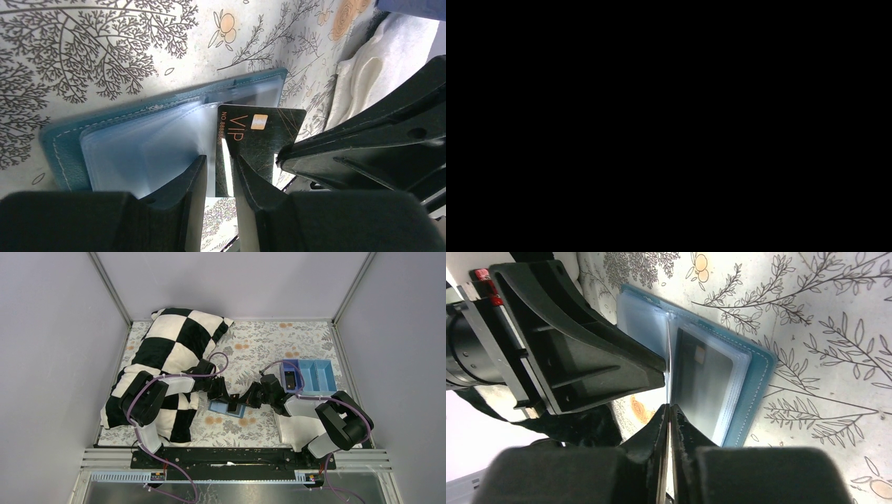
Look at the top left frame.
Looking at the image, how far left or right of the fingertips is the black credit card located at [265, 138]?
2.9 centimetres right
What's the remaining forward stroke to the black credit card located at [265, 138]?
about 0.8 centimetres
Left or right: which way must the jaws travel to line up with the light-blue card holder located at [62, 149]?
left
